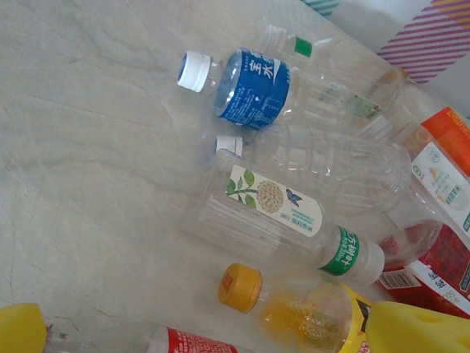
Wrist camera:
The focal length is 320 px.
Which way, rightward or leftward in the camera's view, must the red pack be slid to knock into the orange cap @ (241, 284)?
leftward

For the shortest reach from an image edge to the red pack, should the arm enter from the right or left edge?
right

